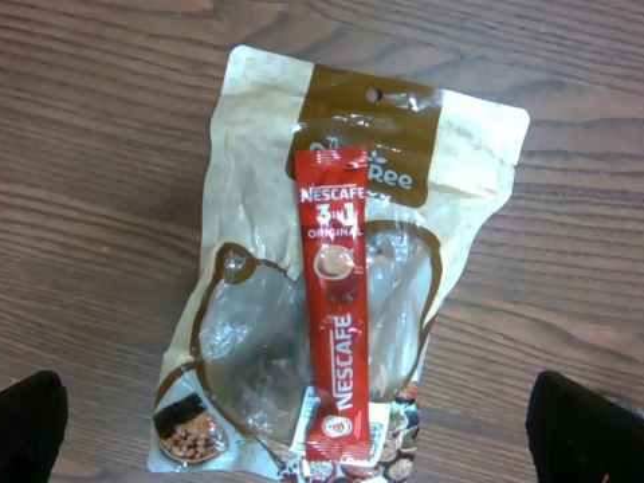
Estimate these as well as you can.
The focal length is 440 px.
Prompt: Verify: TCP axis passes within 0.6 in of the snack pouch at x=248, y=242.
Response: No.

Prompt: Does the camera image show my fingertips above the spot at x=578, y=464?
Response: Yes.

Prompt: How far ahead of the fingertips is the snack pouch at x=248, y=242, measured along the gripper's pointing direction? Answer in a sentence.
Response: Only counting the approach direction, the snack pouch at x=248, y=242 is forward of the fingertip plane by 12.8 cm.

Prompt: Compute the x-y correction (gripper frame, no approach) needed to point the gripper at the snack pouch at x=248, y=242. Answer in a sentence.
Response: To center the snack pouch at x=248, y=242 on the tool axis, the gripper moves 2.1 cm to the left and 2.5 cm down.

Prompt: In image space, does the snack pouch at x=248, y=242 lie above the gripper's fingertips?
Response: Yes.

